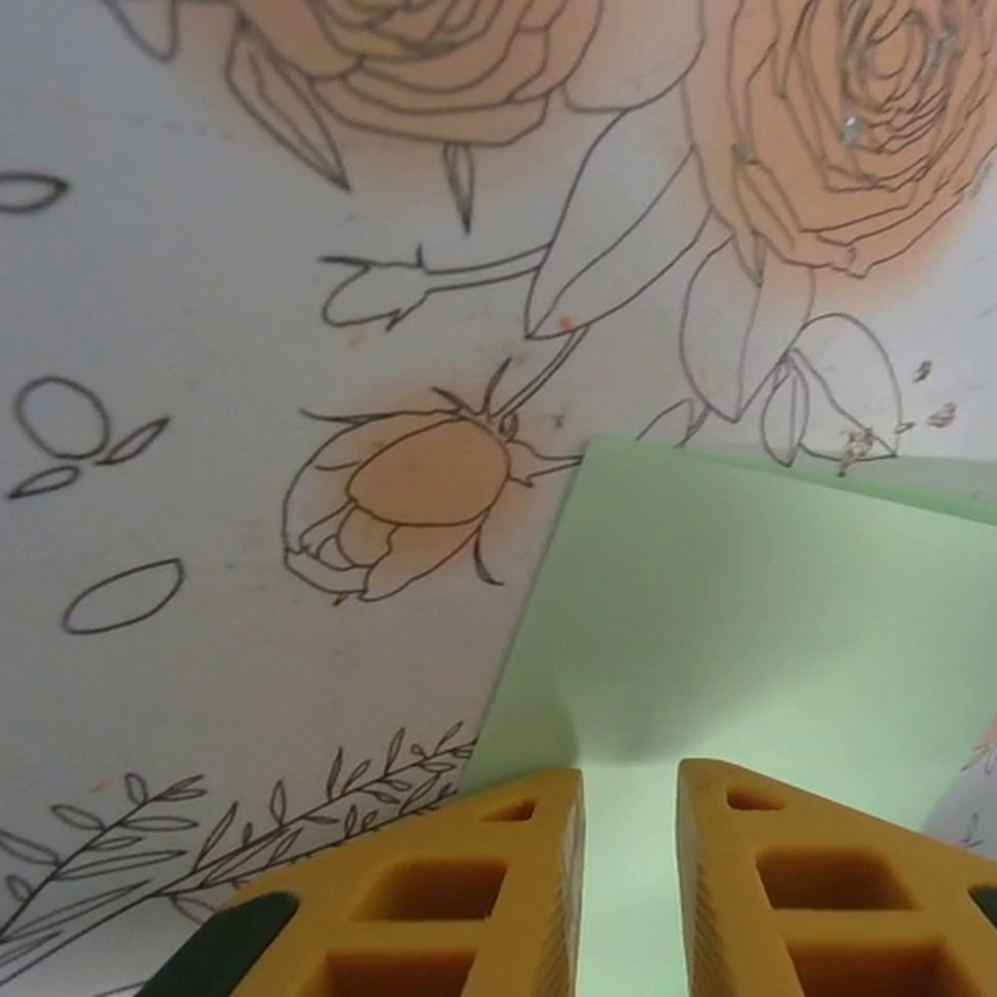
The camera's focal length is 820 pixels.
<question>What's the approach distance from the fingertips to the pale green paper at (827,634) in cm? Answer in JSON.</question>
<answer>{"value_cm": 2}</answer>
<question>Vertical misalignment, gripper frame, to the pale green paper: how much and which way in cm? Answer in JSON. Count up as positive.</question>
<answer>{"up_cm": 1}</answer>
